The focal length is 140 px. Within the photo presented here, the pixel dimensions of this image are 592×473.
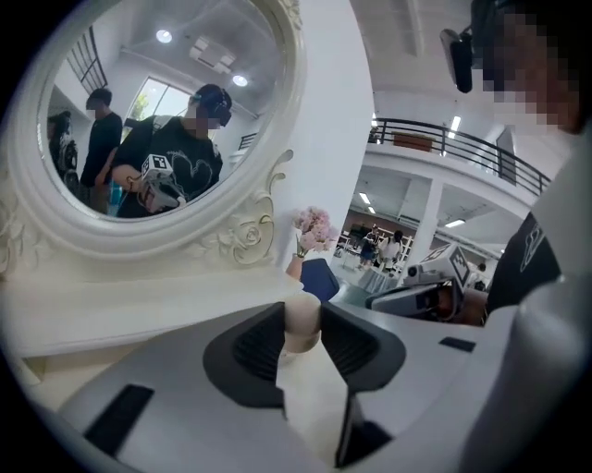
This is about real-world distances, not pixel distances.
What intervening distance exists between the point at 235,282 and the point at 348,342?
0.282 metres

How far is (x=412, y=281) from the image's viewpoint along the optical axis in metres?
0.193

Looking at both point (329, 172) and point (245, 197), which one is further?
point (329, 172)

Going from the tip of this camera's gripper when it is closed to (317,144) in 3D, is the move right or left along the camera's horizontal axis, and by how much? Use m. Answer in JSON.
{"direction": "right", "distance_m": 0.062}

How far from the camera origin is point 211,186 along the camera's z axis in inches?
9.32

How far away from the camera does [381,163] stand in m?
2.368

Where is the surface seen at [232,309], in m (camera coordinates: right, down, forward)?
(-0.110, 0.124, 0.206)

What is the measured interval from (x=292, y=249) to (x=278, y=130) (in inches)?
16.14

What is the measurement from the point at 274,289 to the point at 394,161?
313.6cm

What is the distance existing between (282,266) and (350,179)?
26.42 inches

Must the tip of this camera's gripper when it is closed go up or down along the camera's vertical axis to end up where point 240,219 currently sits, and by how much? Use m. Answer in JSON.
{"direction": "up", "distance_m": 0.090}

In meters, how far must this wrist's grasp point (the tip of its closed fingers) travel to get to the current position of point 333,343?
0.040

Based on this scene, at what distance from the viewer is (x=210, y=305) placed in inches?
7.73

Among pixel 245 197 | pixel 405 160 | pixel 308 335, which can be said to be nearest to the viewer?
pixel 308 335

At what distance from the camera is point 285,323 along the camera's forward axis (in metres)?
0.094

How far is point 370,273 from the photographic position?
8.365 ft

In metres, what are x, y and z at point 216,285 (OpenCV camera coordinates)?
(-0.168, 0.102, 0.257)

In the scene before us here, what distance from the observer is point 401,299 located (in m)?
0.140

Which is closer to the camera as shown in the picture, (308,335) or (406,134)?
(308,335)

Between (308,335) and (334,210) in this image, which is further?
(334,210)

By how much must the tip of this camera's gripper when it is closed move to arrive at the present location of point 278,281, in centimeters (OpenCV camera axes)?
(-5.9, 6.5, 24.4)

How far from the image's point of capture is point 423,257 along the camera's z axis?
186.9 centimetres

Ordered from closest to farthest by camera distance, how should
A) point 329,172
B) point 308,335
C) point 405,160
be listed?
point 308,335 → point 329,172 → point 405,160

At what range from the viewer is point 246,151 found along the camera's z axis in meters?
0.268

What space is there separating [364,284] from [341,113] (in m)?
2.829

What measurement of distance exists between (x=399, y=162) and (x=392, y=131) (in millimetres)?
912

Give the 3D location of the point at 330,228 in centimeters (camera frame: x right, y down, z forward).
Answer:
(9.2, -2.1, 38.9)
